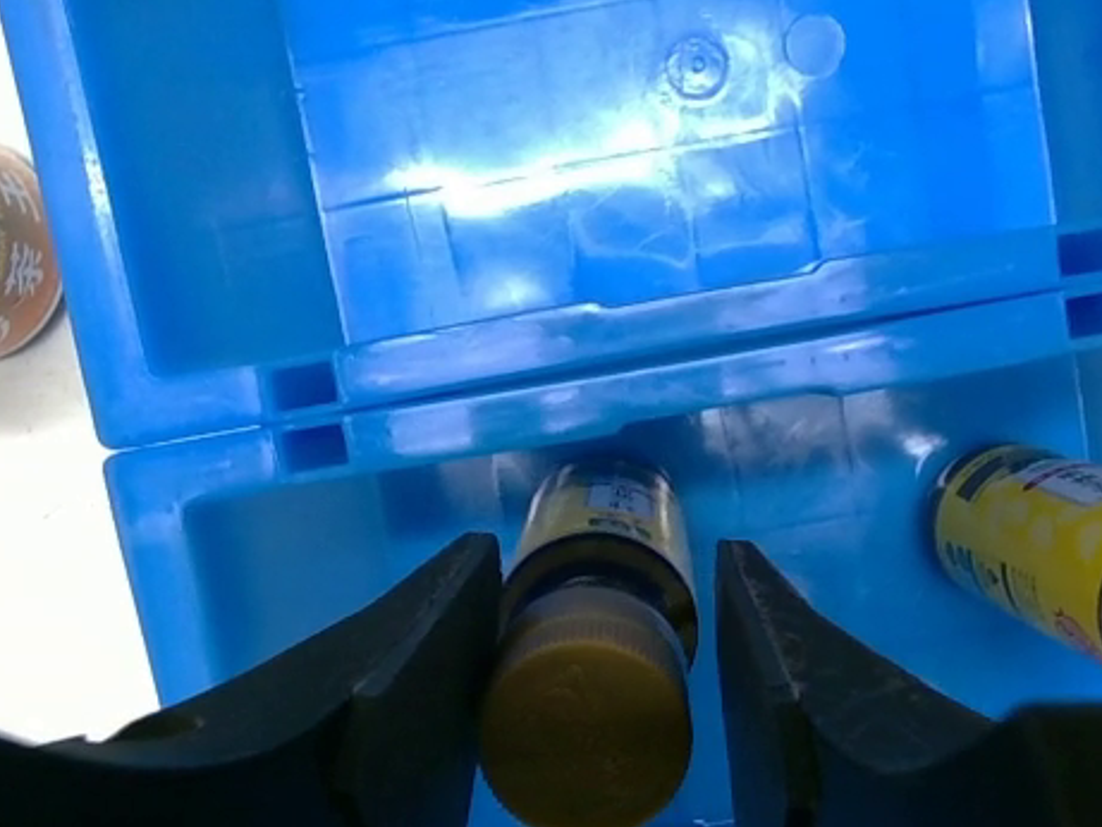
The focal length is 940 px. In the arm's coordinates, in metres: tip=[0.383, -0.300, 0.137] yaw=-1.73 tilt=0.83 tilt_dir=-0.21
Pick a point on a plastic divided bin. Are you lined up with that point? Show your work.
Plastic divided bin: at (393, 135)
Where the gripper would land if lowered straight down: (603, 559)
Offset right in the image ≈ -0.057 m
Offset up in the image ≈ 0.099 m
Image right, in the arm's axes = (cos(yaw), sin(yaw)) = (cos(-1.73), sin(-1.73)) = (-0.159, -0.987)
Image up, in the arm's axes = (-sin(yaw), cos(yaw)) = (0.987, -0.159)
Move = offset right · image right + offset up · image up = -0.057 · (-0.159, -0.987) + 0.099 · (0.987, -0.159) = (0.107, 0.041) m
Goal = tip + move = (0.383, -0.300) + (0.107, 0.041) = (0.490, -0.259) m
Length of the move = √(0.107² + 0.041²) = 0.115 m
Lined up (within 0.02 m)? 0.115 ≥ 0.02, so no
